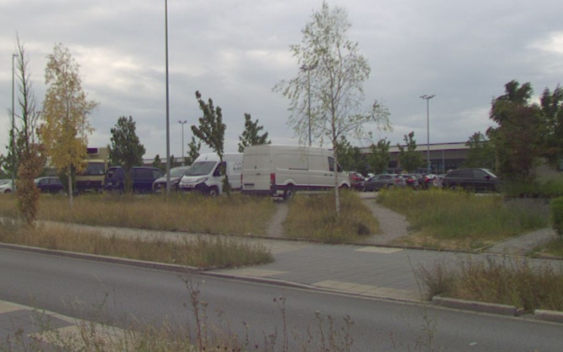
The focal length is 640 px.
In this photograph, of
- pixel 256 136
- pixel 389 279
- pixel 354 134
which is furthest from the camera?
pixel 256 136

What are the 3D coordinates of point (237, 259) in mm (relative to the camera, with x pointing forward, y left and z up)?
(11992, 848, -1500)

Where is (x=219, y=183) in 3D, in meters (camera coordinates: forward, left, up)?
(32.82, 3.22, -0.37)

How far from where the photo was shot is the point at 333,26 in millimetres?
19763

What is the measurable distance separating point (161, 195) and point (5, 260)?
2042 centimetres

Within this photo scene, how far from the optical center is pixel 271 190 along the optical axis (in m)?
28.3

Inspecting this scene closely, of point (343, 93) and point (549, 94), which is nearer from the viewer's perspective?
point (343, 93)

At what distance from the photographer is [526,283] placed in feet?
30.3

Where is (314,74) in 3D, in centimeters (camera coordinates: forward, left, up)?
(1983, -96, 301)

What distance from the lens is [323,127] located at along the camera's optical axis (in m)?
20.6

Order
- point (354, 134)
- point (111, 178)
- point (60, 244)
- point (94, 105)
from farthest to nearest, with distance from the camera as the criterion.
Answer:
point (111, 178), point (94, 105), point (354, 134), point (60, 244)

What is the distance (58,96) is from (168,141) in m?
6.72

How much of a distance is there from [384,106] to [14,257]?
445 inches

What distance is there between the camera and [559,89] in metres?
39.2

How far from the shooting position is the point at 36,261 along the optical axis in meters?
12.4

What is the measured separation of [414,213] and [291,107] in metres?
6.58

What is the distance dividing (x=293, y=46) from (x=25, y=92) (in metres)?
8.16

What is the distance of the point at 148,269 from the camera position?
1167 centimetres

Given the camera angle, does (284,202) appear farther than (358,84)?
Yes

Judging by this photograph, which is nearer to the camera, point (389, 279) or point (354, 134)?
point (389, 279)

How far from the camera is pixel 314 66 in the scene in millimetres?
20228

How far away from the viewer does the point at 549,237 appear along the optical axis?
650 inches

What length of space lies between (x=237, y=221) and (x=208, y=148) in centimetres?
708
